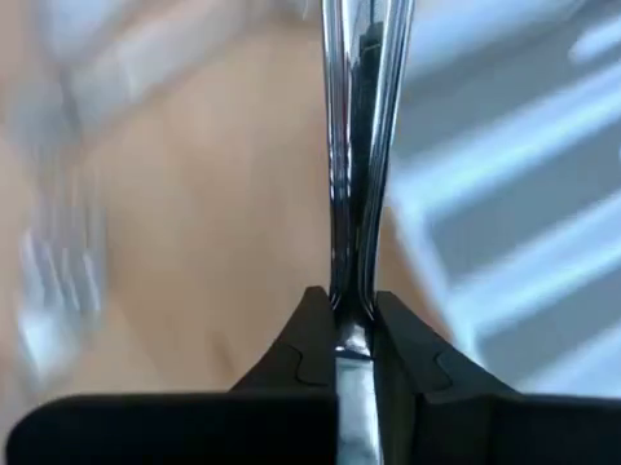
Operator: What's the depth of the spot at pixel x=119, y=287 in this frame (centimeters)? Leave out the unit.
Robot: 17.1
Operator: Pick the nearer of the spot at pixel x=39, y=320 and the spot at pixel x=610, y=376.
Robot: spot at pixel x=39, y=320
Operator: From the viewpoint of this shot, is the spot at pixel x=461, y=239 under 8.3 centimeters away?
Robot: No
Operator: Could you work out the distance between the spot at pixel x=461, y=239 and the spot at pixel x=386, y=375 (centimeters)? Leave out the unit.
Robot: 13.1
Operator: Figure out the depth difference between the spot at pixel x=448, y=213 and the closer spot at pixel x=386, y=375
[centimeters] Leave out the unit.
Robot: 11.4
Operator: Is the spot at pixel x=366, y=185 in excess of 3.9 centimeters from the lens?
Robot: Yes
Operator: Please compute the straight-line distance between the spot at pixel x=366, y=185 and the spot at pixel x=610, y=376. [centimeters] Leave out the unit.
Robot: 18.3
